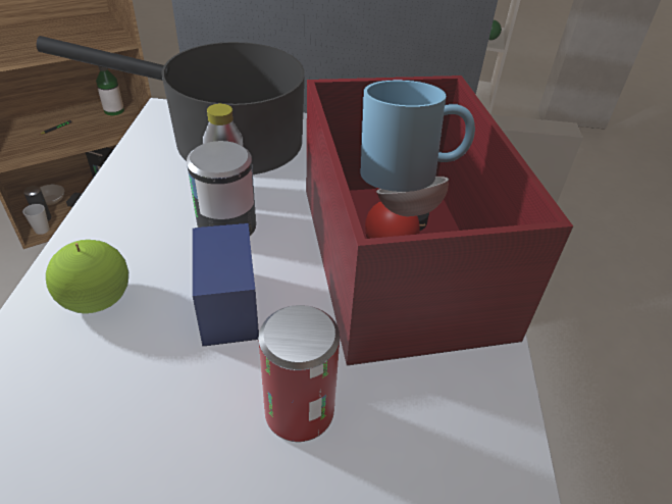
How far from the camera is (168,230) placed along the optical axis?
0.716 m

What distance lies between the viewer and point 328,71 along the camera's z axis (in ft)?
3.631

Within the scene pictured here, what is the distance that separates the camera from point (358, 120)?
0.714 meters

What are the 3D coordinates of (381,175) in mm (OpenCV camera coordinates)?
(48, -80, 576)

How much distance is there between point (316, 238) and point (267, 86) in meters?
0.330

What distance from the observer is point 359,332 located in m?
0.539

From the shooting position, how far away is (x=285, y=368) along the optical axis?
431 mm

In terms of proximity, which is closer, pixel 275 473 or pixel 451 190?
pixel 275 473

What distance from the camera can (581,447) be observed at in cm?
148.9

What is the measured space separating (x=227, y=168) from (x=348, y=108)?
177 mm

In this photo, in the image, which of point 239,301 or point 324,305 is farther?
point 324,305

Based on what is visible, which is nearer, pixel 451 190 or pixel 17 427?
pixel 17 427

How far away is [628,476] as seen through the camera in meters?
1.432

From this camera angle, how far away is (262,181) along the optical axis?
0.802 metres

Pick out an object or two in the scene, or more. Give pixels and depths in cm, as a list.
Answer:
- mug [406,135]: 54.4 cm
- block [224,285]: 54.3 cm
- pot [223,84]: 90.8 cm
- can [222,185]: 63.3 cm

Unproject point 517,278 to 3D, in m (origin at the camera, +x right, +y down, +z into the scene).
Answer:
(0.176, 0.025, 0.526)

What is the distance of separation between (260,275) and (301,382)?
24.3cm

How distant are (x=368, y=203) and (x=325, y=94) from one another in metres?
0.166
